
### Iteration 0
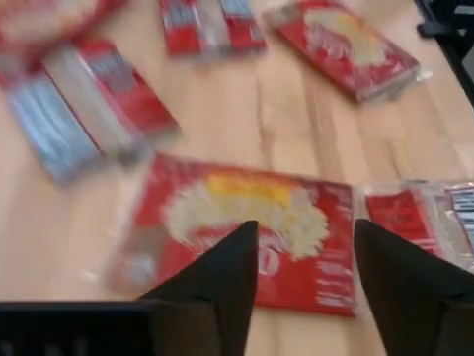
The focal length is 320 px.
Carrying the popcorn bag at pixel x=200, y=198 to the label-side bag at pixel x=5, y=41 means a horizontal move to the left in the frame.

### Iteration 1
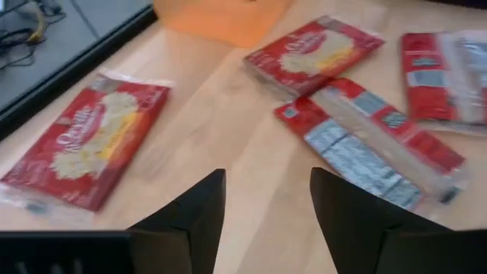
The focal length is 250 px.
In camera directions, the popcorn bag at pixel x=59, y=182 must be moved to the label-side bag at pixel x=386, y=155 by 0.31 m to the right, 0.03 m up and 0.00 m forward.

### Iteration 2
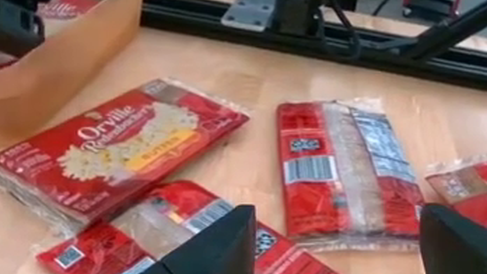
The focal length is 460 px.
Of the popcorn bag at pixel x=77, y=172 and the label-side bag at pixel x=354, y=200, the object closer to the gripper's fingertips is the label-side bag.
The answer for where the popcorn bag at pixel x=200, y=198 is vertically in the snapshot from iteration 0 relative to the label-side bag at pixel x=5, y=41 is down.
